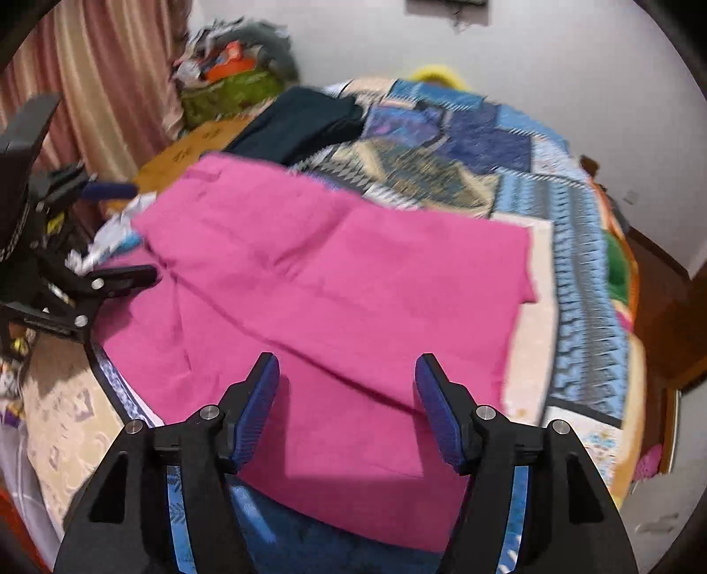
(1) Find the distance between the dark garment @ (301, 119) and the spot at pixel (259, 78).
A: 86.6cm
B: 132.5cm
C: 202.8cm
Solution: B
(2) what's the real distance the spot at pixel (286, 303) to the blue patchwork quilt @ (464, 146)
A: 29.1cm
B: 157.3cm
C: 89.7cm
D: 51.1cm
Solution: D
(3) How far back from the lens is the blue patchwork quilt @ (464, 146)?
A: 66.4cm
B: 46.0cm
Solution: B
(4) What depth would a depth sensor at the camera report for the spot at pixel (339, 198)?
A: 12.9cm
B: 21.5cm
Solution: B
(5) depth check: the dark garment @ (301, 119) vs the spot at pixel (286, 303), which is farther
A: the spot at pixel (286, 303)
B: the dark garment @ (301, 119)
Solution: B
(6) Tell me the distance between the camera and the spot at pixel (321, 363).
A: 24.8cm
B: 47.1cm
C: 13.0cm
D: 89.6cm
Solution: C
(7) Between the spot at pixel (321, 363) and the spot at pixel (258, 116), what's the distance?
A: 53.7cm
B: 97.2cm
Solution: A
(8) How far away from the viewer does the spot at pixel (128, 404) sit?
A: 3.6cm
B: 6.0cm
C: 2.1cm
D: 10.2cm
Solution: D
